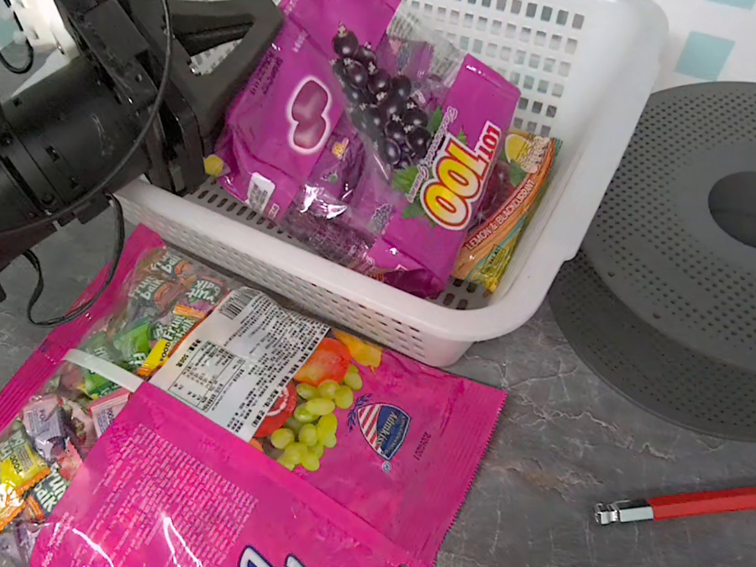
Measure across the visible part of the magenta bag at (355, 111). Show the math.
True size ≈ 14.1 cm
Edge pixels: (260, 64), (489, 178)
Size in pixels = √((489 − 260)² + (178 − 64)²) = 256 px
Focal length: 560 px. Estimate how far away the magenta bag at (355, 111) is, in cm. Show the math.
Depth = focal length × true size ÷ size in pixels = 560 × 14.1 ÷ 256 = 30.8 cm
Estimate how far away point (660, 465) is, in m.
0.32
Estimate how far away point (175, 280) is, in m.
0.38
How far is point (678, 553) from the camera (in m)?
0.29
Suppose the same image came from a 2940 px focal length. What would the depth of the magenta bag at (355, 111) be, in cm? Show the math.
Depth = focal length × true size ÷ size in pixels = 2940 × 14.1 ÷ 256 = 161.9 cm
